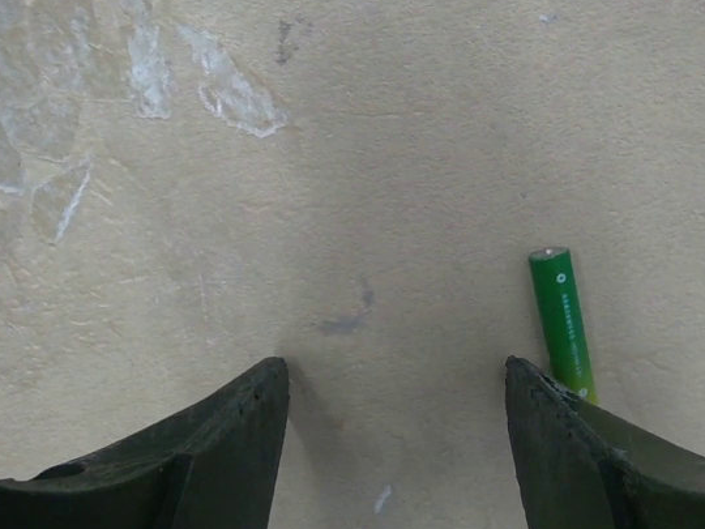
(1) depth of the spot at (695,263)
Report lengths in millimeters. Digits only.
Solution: 140
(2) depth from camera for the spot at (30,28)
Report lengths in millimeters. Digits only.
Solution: 141
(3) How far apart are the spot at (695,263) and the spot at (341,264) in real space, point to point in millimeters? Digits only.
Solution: 93
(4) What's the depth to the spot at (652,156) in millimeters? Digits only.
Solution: 136
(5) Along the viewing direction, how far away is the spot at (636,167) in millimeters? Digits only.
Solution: 137
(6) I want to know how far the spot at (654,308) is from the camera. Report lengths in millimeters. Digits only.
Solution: 144
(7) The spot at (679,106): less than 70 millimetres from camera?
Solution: No
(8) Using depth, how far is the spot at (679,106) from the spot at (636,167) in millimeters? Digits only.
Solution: 18
